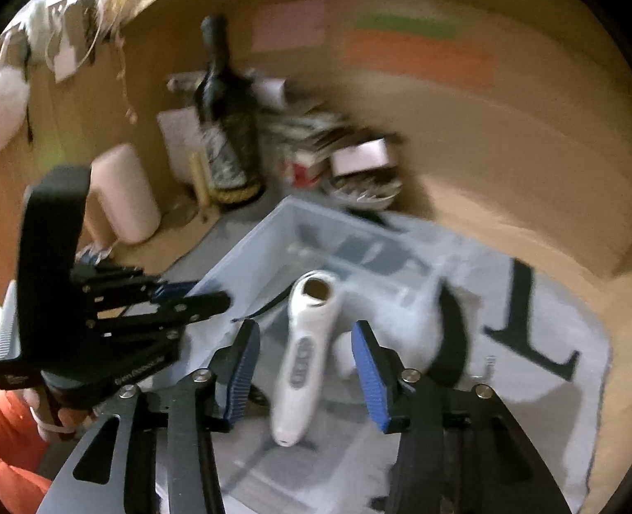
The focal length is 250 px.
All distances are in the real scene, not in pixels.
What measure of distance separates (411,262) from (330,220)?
0.09 metres

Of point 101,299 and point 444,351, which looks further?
point 444,351

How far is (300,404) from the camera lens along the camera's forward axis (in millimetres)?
169

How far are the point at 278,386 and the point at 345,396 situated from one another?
0.06 meters

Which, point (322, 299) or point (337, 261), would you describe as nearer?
point (322, 299)

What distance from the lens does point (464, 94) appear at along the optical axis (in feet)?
0.77

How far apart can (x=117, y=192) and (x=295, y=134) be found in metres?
0.26

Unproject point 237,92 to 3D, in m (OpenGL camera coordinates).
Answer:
(-0.086, 0.187, -0.233)

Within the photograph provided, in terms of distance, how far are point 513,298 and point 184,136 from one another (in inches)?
20.96

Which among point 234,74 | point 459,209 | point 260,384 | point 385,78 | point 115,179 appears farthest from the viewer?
point 459,209

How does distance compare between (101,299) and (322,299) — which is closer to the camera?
(101,299)

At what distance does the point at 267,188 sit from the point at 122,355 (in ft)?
0.93

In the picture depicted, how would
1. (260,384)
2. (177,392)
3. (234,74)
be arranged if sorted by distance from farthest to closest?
(234,74), (260,384), (177,392)

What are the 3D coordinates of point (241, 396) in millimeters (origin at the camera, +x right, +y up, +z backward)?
(-27, -50, -79)

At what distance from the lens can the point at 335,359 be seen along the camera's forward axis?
21.0cm

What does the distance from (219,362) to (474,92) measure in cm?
37.2

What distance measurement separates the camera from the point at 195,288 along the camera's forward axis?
176 millimetres

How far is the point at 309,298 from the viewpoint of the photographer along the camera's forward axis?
212 mm

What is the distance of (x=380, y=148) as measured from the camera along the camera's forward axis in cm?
29.1

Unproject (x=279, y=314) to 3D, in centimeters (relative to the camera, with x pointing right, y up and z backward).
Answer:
(-3.6, -5.6, -24.2)

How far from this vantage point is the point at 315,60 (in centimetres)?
30.8

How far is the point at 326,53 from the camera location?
29.2 cm

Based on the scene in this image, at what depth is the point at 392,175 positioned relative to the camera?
0.34 meters
